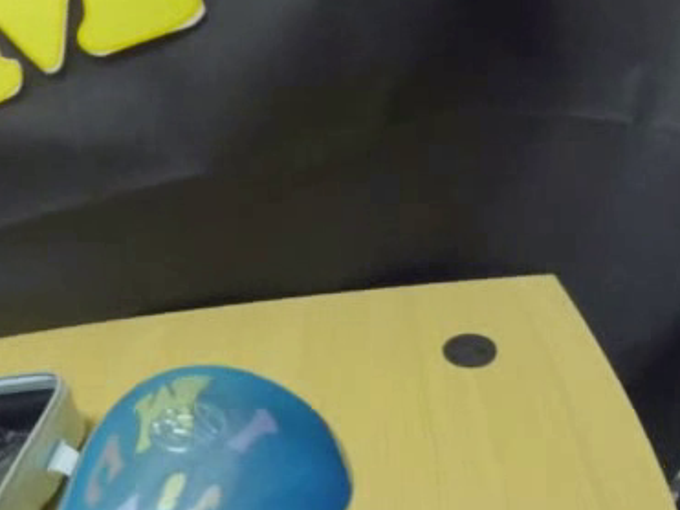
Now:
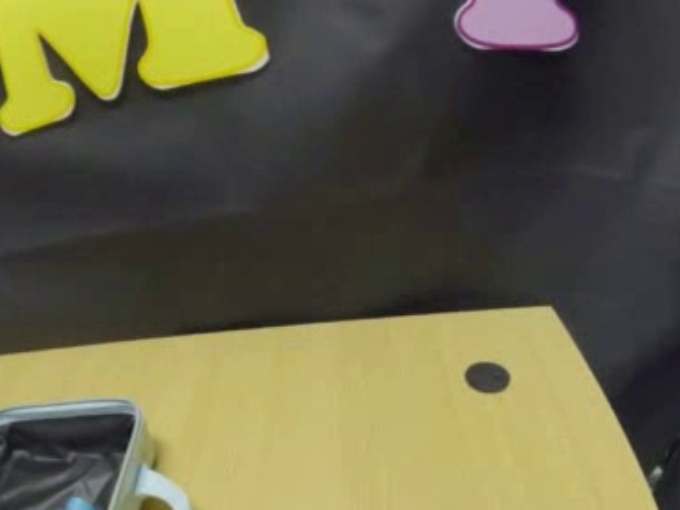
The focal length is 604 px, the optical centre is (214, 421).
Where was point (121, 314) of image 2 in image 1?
[90, 294]
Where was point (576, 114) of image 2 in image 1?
[558, 51]
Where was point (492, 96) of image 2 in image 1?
[453, 33]
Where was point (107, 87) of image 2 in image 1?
[50, 59]
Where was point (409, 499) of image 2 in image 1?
[359, 484]
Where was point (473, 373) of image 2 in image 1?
[454, 346]
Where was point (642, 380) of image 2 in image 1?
[664, 362]
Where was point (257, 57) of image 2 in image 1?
[193, 12]
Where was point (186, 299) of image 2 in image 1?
[152, 276]
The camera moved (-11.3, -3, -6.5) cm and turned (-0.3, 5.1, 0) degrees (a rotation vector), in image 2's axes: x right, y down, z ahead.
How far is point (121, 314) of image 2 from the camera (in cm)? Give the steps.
Match in image 1: (90, 294)
Lens distortion: too large to triangulate
Estimated depth ≈ 87.9 cm
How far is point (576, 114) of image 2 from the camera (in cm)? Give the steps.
Match in image 1: (558, 51)
Lens distortion: too large to triangulate
Estimated depth ≈ 54.0 cm
